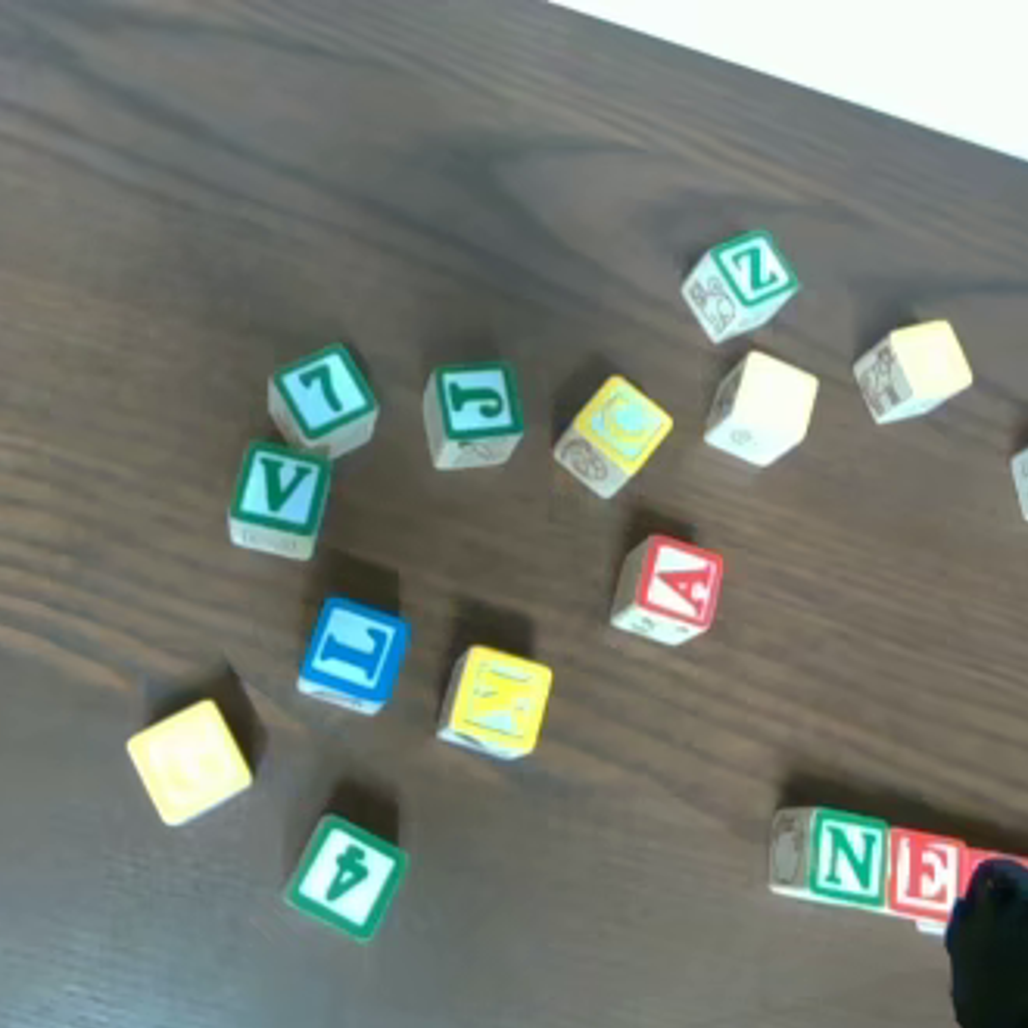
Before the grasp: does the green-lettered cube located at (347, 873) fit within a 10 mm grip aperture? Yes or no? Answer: no
